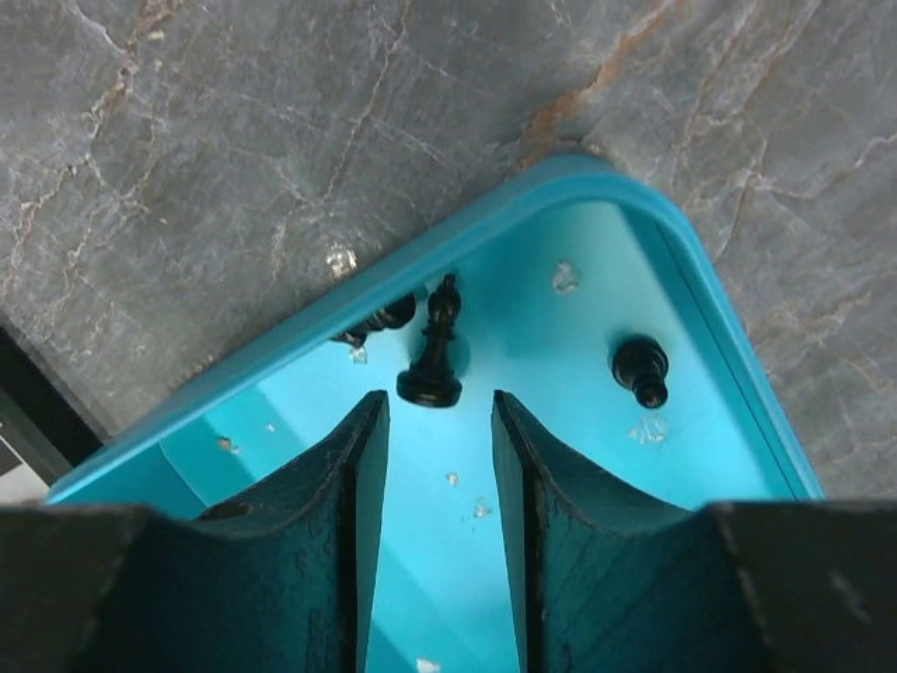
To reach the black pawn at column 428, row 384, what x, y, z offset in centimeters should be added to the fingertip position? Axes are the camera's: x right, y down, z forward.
-0.3, -0.5, 0.7
